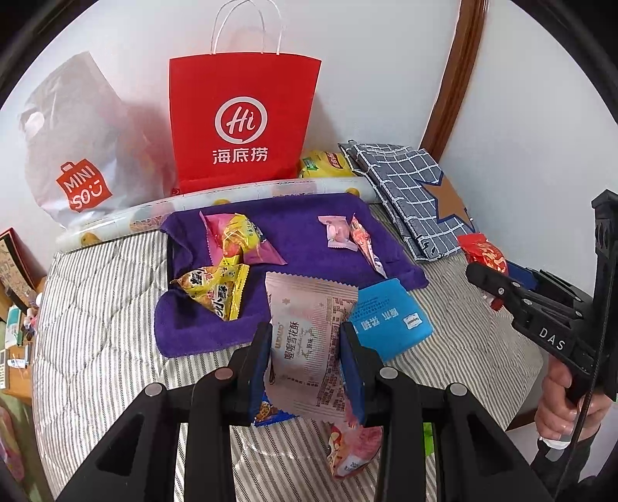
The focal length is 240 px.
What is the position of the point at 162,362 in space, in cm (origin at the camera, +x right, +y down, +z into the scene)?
(-16.2, 10.6, 22.0)

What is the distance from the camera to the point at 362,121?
0.505m

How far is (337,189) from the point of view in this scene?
0.427 m

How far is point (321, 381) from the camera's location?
0.103 meters

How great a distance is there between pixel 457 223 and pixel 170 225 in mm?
573

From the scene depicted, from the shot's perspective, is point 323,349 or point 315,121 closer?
point 323,349

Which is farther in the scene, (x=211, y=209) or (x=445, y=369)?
(x=211, y=209)

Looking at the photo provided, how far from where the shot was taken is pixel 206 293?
9.42 inches

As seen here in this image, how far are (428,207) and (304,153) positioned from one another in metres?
0.301

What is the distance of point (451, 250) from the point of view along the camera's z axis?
1.340 feet

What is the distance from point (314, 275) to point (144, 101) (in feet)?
1.496

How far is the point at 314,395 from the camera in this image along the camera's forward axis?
103 millimetres

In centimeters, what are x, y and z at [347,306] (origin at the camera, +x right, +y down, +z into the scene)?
(2.1, 1.9, 11.5)

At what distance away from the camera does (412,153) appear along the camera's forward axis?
20.59 inches

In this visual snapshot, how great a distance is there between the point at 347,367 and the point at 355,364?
0.011m

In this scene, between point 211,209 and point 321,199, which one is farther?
point 321,199

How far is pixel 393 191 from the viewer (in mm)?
403
